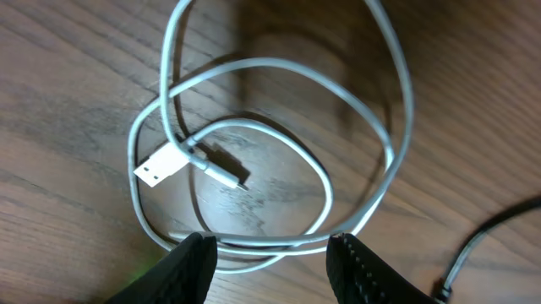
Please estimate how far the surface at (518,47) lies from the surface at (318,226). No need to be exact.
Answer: ~5 in
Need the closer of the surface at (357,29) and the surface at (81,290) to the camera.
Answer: The surface at (357,29)
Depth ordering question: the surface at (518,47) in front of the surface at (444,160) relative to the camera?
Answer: Yes
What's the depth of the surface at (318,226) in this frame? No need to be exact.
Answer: ~6 in
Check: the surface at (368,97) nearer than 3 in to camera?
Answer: No
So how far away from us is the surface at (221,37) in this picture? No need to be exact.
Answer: ~4 in
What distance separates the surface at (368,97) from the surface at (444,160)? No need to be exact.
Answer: ~2 in
